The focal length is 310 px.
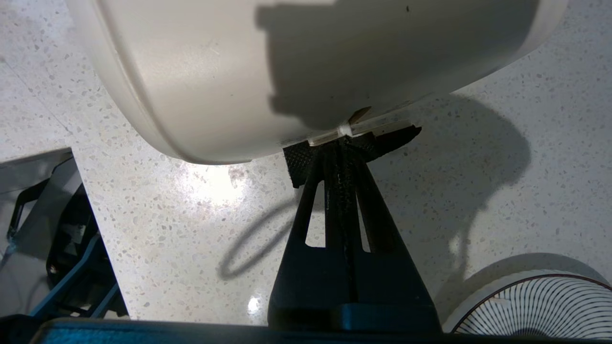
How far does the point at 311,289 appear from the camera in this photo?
71 mm

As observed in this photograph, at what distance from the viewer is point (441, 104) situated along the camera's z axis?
0.24 metres

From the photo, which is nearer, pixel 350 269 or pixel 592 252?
pixel 350 269

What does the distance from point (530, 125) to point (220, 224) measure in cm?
25.6

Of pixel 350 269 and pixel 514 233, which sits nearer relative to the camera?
pixel 350 269

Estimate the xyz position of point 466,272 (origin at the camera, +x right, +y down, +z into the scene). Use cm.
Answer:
(13.3, 8.3, 25.7)

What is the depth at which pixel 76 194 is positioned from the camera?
0.79m

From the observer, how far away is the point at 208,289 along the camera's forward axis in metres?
0.25

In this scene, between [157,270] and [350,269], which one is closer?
[350,269]

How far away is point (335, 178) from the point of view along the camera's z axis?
104mm

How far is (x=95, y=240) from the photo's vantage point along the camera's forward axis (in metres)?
0.81

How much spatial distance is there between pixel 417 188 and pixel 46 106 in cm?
28.3

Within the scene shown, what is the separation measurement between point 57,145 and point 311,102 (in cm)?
24.0

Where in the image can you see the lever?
[344, 130]

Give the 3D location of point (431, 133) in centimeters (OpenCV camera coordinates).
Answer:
(9.6, -3.1, 24.1)

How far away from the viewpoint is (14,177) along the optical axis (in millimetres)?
836

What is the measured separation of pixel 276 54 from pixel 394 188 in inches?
7.80

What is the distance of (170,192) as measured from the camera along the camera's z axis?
0.23m
